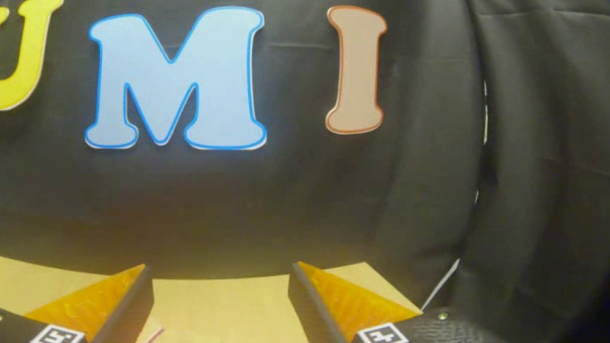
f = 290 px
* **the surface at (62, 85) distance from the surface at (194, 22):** 324 millimeters.
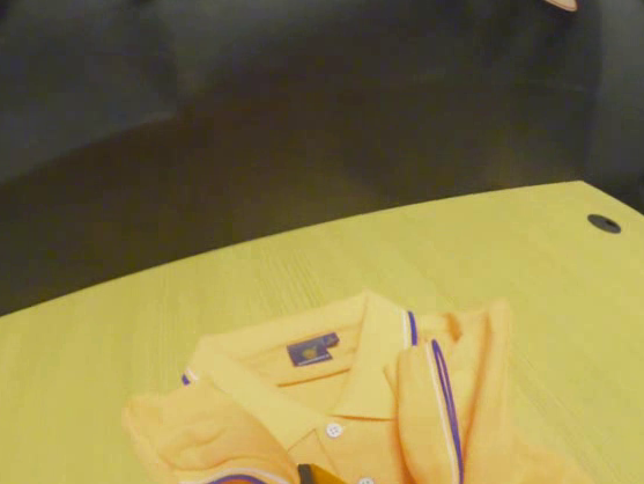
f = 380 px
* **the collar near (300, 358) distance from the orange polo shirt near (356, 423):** 78 millimeters.
